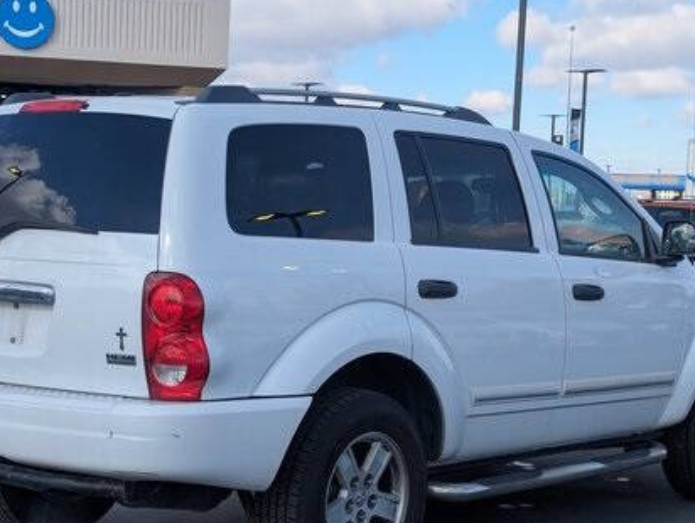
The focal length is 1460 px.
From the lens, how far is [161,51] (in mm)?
28152

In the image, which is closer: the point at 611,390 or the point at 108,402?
the point at 108,402

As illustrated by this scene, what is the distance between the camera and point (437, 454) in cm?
620

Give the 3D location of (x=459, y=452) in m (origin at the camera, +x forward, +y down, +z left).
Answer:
(6.27, 0.82, -0.48)

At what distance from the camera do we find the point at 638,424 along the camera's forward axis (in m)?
7.31

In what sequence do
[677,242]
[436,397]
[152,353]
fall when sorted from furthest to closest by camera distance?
[677,242] → [436,397] → [152,353]

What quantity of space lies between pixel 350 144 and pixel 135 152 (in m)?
0.99

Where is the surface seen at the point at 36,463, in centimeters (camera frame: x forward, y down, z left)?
(530, 73, 113)

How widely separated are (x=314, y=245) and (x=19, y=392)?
1242 millimetres

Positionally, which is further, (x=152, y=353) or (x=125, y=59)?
(x=125, y=59)

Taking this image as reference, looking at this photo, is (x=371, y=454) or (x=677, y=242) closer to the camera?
(x=371, y=454)

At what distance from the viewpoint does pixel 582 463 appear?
693 cm

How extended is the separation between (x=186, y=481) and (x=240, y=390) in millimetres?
377

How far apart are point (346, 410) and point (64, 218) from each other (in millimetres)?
1292

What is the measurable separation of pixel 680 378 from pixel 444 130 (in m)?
2.00

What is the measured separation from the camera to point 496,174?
671 cm

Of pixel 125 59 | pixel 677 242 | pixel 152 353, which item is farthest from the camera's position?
pixel 125 59

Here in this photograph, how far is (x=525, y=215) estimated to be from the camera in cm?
674

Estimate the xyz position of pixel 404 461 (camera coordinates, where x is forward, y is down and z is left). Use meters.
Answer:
(5.87, 0.81, -0.23)

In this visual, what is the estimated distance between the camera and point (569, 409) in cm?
680

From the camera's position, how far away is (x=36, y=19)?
27.6 meters

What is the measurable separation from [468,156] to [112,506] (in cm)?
250

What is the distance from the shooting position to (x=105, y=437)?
5117mm
